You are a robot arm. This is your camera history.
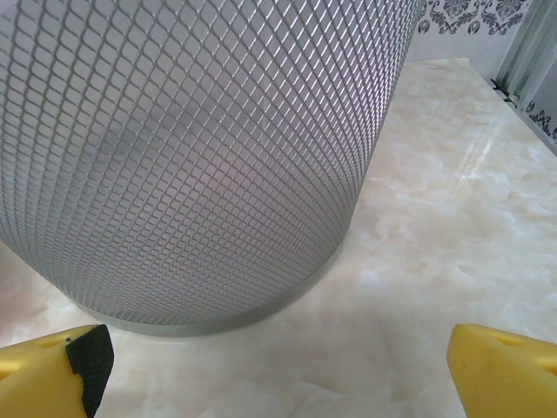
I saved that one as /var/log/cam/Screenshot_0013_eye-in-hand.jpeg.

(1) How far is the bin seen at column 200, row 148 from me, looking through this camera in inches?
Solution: Approx. 3.5 inches.
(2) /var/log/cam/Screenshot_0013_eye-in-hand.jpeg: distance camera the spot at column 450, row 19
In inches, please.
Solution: Approx. 15.6 inches.
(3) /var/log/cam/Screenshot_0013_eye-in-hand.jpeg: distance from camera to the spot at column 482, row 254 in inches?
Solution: Approx. 8.8 inches.
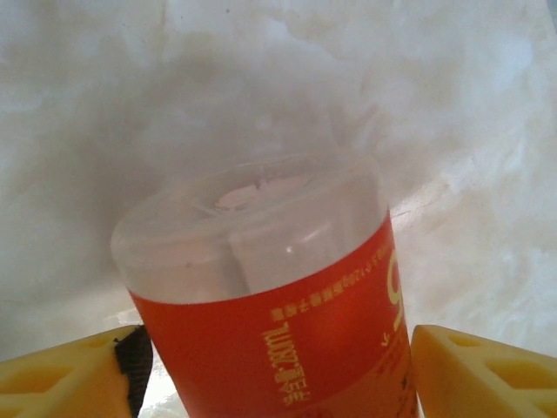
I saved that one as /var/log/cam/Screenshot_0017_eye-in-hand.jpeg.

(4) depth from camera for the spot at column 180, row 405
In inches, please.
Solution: Approx. 4.8 inches.
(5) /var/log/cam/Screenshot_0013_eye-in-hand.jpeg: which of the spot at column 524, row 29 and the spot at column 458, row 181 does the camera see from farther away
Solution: The spot at column 524, row 29.
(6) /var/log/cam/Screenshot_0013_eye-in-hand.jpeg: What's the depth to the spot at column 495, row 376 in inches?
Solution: Approx. 3.0 inches.
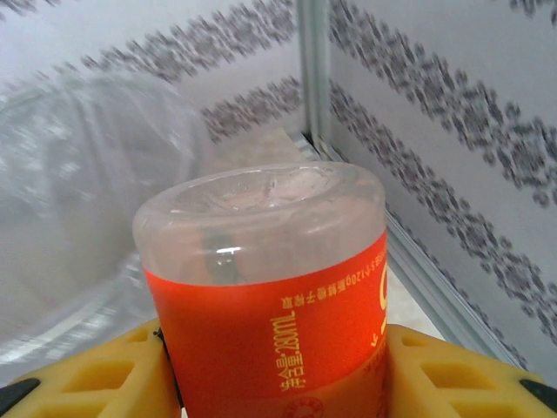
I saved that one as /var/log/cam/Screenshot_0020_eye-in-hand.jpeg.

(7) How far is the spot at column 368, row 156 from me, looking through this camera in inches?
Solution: Approx. 22.0 inches.
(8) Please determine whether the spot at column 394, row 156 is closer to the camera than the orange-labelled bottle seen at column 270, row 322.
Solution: No.
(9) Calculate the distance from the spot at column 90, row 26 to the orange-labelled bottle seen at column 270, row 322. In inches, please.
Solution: Approx. 18.9 inches.
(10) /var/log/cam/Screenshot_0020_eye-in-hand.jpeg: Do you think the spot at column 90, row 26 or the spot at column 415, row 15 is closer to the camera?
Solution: The spot at column 415, row 15.
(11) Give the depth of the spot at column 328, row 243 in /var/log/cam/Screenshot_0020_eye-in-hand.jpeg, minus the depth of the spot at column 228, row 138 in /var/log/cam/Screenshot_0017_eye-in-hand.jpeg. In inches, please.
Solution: -1.8 inches.
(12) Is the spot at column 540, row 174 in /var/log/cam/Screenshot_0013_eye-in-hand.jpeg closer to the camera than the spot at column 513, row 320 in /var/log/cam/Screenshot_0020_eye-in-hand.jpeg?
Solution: Yes.
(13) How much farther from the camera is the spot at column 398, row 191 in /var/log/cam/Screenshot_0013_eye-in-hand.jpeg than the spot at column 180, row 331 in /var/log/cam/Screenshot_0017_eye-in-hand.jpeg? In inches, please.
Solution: 7.5 inches.
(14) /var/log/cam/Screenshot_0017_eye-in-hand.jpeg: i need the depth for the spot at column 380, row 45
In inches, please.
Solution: Approx. 4.3 inches.
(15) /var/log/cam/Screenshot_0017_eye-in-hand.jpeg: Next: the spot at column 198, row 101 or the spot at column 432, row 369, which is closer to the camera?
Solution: The spot at column 432, row 369.
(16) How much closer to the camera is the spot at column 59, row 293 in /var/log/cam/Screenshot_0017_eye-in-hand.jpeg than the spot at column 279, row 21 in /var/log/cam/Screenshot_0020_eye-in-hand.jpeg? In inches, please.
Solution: 15.7 inches.
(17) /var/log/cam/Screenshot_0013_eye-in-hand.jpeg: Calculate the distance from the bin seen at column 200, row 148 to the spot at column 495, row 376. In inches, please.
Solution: Approx. 3.5 inches.
